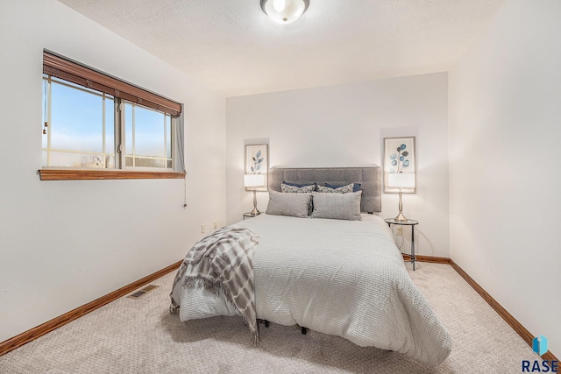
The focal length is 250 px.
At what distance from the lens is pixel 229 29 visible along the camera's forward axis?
2289mm

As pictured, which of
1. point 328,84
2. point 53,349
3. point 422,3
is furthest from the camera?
point 328,84

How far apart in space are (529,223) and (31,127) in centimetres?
357

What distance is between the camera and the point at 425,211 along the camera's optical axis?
332 cm

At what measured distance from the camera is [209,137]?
12.5ft

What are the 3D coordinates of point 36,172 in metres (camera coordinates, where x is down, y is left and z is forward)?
(-0.11, 1.77, 1.80)

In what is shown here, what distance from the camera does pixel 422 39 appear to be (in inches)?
97.7

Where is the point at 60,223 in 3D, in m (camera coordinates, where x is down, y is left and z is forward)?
(0.29, 1.72, 1.94)

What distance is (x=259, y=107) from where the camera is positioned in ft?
13.1

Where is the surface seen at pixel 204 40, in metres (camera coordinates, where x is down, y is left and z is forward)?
(-1.47, 0.76, 2.49)

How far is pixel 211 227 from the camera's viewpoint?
385 centimetres

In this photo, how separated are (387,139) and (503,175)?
5.06 ft

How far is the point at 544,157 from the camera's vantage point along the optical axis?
1.56 meters

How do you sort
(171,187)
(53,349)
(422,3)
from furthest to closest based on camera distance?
(171,187)
(422,3)
(53,349)

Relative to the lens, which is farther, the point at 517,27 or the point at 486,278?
the point at 486,278

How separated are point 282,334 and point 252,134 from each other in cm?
300

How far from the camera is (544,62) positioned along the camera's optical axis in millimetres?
1547

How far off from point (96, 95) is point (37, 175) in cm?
97

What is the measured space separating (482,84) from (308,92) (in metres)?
2.11

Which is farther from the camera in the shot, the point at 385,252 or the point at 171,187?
the point at 171,187

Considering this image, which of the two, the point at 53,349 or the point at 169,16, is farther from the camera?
the point at 169,16

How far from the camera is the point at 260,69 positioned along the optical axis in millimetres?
3164

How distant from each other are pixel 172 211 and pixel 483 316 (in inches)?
128
